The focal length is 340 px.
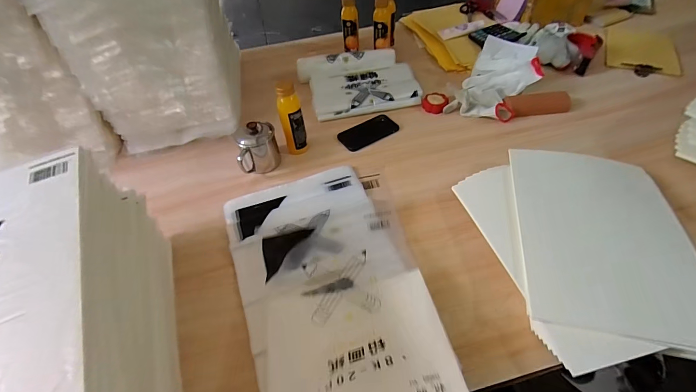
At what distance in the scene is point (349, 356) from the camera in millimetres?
463

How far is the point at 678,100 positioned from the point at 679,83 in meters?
0.068

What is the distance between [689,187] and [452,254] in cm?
46.1

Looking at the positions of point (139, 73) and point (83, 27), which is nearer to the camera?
point (83, 27)

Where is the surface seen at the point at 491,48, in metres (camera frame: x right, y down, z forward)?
(0.372, -0.384, 0.884)

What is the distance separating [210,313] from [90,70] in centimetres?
52.5

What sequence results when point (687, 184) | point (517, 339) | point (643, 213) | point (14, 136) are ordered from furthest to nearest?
1. point (14, 136)
2. point (687, 184)
3. point (643, 213)
4. point (517, 339)

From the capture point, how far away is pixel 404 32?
118.8 cm

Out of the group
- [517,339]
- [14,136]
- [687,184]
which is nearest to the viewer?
[517,339]

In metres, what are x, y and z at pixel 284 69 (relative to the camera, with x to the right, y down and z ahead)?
(-0.215, -0.427, 1.152)

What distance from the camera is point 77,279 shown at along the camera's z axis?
34.0 centimetres

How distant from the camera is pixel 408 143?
0.812 metres

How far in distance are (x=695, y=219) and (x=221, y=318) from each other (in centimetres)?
85.4

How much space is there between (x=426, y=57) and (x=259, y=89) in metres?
0.555

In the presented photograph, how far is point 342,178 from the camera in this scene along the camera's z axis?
0.745 m

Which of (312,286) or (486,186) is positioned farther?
(486,186)

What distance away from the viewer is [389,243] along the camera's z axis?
623mm

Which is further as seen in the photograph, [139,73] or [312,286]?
[139,73]

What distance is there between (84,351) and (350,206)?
46.3 centimetres

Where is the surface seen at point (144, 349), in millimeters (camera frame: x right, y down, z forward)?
(-248, 187, 414)

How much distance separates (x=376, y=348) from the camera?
0.457 m

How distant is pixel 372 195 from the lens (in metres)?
0.730

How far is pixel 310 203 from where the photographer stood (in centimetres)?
69.4
